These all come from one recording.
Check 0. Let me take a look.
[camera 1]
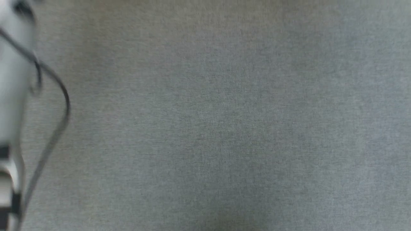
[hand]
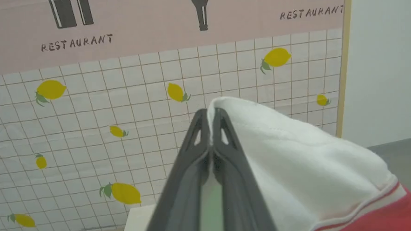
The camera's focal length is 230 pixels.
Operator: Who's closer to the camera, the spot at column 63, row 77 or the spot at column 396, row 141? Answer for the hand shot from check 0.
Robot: the spot at column 63, row 77
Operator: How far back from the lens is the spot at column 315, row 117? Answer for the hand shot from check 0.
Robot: about 67.7 cm
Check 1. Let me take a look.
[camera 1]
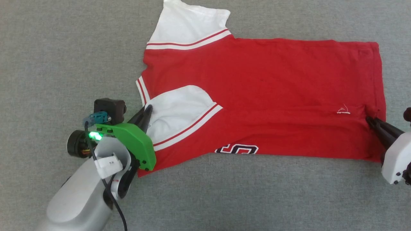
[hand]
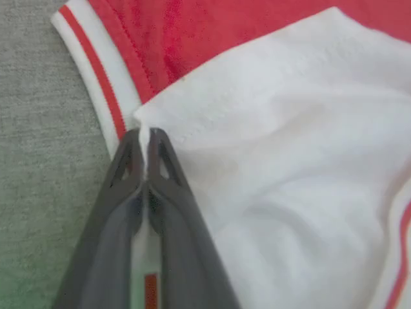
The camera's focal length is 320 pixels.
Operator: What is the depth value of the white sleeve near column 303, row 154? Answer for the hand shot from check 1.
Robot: about 11.1 cm
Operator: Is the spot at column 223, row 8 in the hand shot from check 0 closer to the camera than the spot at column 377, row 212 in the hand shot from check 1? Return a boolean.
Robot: false
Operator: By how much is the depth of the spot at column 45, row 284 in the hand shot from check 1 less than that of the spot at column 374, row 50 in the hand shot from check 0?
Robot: 71.3 cm
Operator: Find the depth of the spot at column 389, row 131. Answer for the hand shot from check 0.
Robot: about 94.5 cm
